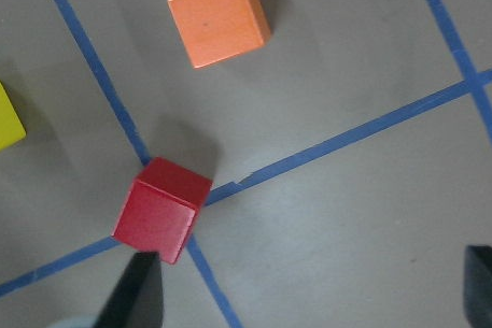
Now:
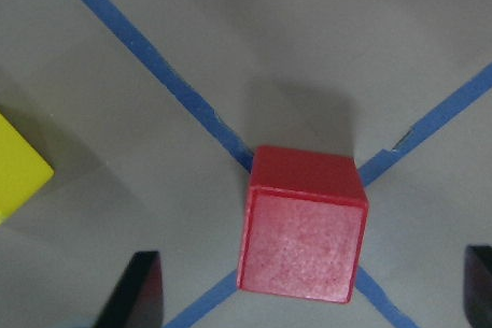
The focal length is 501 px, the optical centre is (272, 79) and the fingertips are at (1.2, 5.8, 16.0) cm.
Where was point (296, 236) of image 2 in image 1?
[154, 216]
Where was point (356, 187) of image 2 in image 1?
[198, 198]
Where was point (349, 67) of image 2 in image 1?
[223, 125]
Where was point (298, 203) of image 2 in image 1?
[159, 197]
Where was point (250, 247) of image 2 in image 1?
[125, 215]
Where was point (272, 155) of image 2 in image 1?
[160, 164]
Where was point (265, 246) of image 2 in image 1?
[134, 217]
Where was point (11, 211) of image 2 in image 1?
out of view
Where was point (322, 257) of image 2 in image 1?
[165, 233]
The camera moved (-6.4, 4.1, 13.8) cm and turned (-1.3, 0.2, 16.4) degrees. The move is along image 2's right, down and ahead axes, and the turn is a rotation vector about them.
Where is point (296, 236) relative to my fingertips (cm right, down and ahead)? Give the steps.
In image 1: (154, 216)
Lens distortion: small
With the camera's turn undone = (154, 216) rotated by (1.3, -0.2, -16.4) degrees = (195, 232)
Parallax in x = 195 - 296 = -101 px
Pixels from centre = 195 - 272 = -77 px
Depth = (focal length * move right - pixels from centre * move ahead) / parallax = (501 * (-6.4) - (-77) * 13.8) / (-101) = (-3206.4 - (-1062.6)) / (-101) = -2143.8 / (-101) = 21.2 cm
Right of the camera = (x - centre x) * depth / focal length = (296 - 272) * 21.2 / 501 = 1.0 cm
Down from the camera = (y - centre y) * depth / focal length = (236 - 79) * 21.2 / 501 = 6.6 cm
Offset = (right, down, depth) - fingertips = (1.0, 6.6, 21.2) - (1.2, 5.8, 16.0) = (-0.2, 0.8, 5.2) cm
Would the fingertips close on that exact spot? no
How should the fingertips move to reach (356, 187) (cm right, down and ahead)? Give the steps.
In image 1: (198, 198)
Lens distortion: small
With the camera's turn undone = (198, 198) rotated by (1.3, -0.2, -16.4) degrees = (231, 202)
Parallax in x = 231 - 356 = -125 px
Pixels from centre = 231 - 272 = -41 px
Depth = (focal length * move right - pixels from centre * move ahead) / parallax = (501 * (-6.4) - (-41) * 13.8) / (-125) = (-3206.4 - (-565.8)) / (-125) = -2640.6 / (-125) = 21.1 cm
Right of the camera = (x - centre x) * depth / focal length = (356 - 272) * 21.1 / 501 = 3.5 cm
Down from the camera = (y - centre y) * depth / focal length = (187 - 79) * 21.1 / 501 = 4.5 cm
Offset = (right, down, depth) - fingertips = (3.5, 4.5, 21.1) - (1.2, 5.8, 16.0) = (2.3, -1.3, 5.1) cm
Would the fingertips close on that exact spot? no
